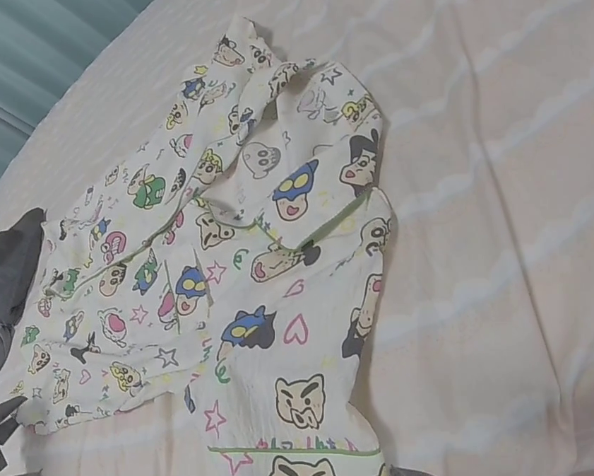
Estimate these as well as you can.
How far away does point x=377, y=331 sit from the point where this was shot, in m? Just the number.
0.25
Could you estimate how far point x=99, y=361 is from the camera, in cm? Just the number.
35
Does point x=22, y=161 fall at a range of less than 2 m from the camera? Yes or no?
yes
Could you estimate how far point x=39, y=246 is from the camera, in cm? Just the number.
64
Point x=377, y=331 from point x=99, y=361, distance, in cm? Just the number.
30
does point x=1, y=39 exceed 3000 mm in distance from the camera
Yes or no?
no
